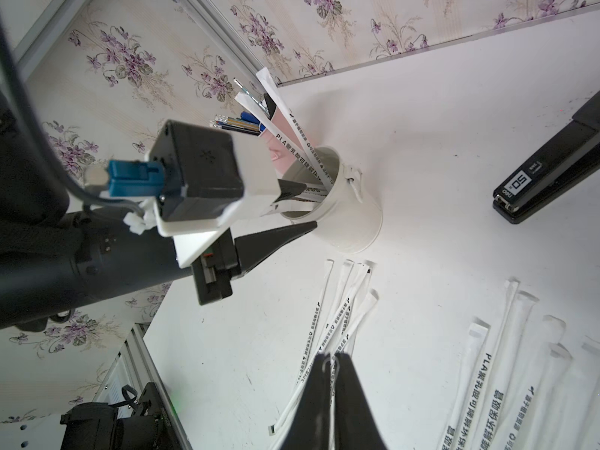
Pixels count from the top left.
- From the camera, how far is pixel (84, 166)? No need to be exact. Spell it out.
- sixty centimetres
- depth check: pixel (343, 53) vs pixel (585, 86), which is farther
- pixel (343, 53)
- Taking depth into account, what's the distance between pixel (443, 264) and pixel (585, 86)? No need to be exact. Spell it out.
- twenty-four centimetres
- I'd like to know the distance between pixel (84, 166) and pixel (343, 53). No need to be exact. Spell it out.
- sixty-one centimetres
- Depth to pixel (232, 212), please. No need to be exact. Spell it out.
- twelve centimetres
